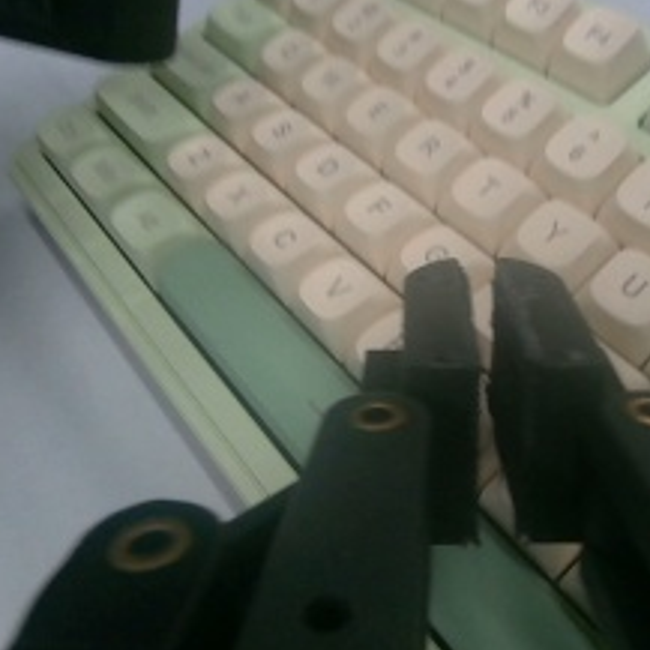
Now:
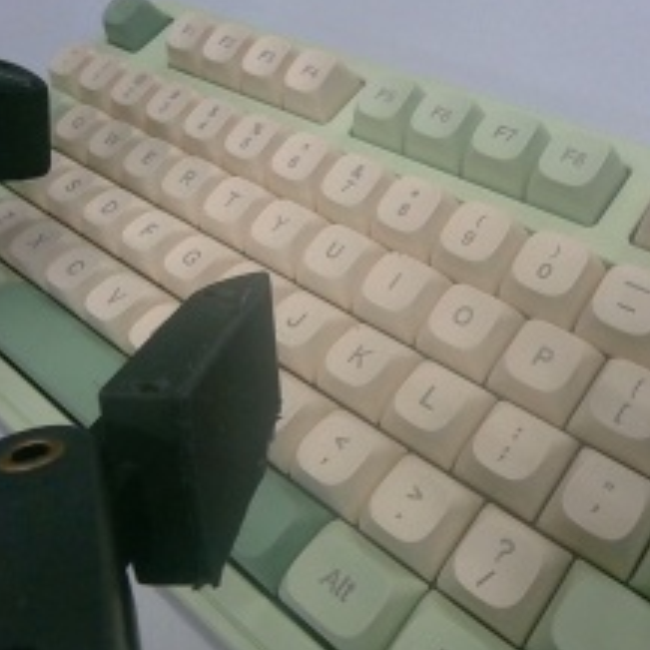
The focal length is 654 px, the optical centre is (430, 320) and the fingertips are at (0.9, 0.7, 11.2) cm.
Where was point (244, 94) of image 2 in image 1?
[494, 47]
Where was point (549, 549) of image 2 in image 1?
out of view
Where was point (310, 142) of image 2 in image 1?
[599, 131]
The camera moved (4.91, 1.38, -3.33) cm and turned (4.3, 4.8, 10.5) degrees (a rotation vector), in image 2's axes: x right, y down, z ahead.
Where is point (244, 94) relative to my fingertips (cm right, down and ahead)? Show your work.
Same point in image 1: (494, 47)
Lens distortion: small
Without the rotation = (494, 47) rotated by (-4.3, -4.8, -10.5) degrees = (393, 101)
Shift in x = 393 - 244 = 149 px
Pixels from centre = 393 - 430 = -37 px
Depth = (focal length × move right - pixels from centre × move ahead) / shift = (654 × 4.91 - (-37) × (-3.33)) / 149 = (3211.14 - 123.21) / 149 = 3087.93 / 149 = 20.7 cm
Right of the camera = (x - centre x) × depth / focal length = (244 - 430) × 20.7 / 654 = -5.9 cm
Down from the camera = (y - centre y) × depth / focal length = (94 - 320) × 20.7 / 654 = -7.2 cm
From the fingertips = (right, down, depth) - fingertips = (-5.9, -7.2, 20.7) - (0.9, 0.7, 11.2) = (-6.8, -7.9, 9.5) cm
Would closing now pinch that exact spot? no
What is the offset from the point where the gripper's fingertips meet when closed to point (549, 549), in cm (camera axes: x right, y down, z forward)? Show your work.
Same point in image 1: out of view, so can't triangulate
Depth by eye ≈ 11.1 cm
Right of the camera = (x - centre x) × depth / focal length = (549 - 430) × 11.1 / 654 = 2.0 cm
Down from the camera = (y - centre y) × depth / focal length = (549 - 320) × 11.1 / 654 = 3.9 cm
From the fingertips = (right, down, depth) - fingertips = (2.0, 3.9, 11.1) - (0.9, 0.7, 11.2) = (1.1, 3.2, -0.1) cm
Would closing now pinch that exact spot? no
